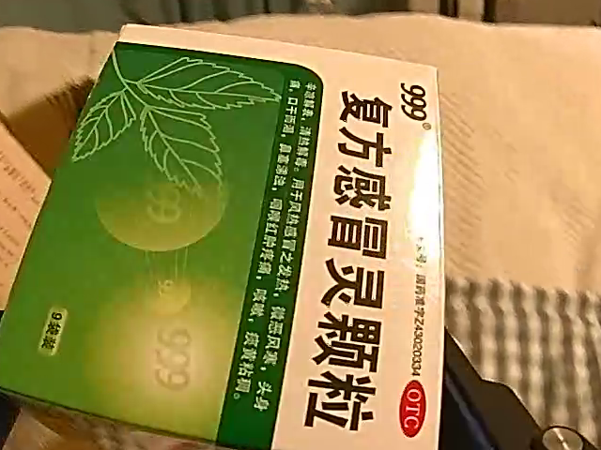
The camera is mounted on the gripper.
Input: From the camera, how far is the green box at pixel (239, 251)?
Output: Approximately 97 millimeters.
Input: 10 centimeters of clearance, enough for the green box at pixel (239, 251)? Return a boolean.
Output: True
